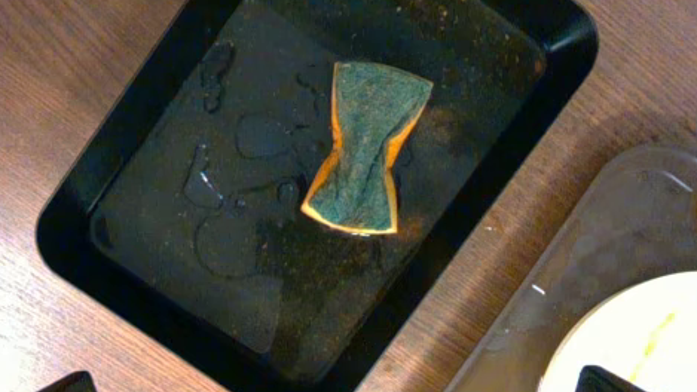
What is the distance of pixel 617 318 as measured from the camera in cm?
29.6

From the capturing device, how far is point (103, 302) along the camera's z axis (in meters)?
0.24

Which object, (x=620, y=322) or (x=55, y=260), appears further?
(x=620, y=322)

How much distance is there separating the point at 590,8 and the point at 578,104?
5.8cm

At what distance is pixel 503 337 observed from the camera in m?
0.30

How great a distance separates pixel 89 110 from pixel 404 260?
206 millimetres

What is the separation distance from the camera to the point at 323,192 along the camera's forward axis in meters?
0.26

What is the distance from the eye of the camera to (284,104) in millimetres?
285

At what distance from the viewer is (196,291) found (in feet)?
0.93

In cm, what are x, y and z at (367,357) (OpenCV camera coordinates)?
(1.1, 9.1, 26.8)

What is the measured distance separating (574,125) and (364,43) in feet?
0.45

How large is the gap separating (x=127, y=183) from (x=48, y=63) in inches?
3.26

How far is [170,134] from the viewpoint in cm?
28.1

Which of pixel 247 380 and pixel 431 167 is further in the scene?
pixel 431 167

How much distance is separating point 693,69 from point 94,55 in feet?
1.18

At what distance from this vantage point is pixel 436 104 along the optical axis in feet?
0.95

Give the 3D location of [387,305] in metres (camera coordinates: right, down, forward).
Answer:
(0.023, 0.066, 0.287)

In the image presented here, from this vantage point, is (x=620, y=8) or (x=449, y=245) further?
(x=620, y=8)

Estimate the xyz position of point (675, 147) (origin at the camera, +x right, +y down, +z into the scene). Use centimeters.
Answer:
(20.1, -2.9, 30.0)

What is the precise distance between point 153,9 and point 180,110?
2.38 inches

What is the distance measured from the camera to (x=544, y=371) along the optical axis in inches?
11.74
